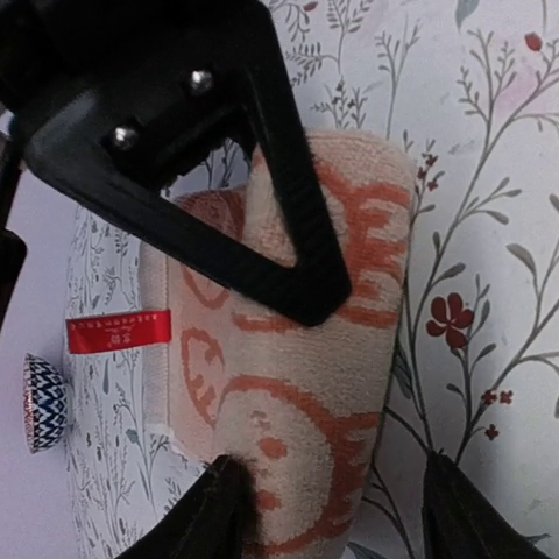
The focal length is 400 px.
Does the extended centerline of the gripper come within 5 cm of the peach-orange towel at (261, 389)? Yes.
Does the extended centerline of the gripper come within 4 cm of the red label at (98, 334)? No.
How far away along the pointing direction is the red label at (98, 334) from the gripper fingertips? 5.6 cm.
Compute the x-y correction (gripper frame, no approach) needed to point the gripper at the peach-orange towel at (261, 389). 1.7 cm to the left / 2.3 cm up.
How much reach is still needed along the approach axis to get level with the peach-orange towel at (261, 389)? 0.8 cm.
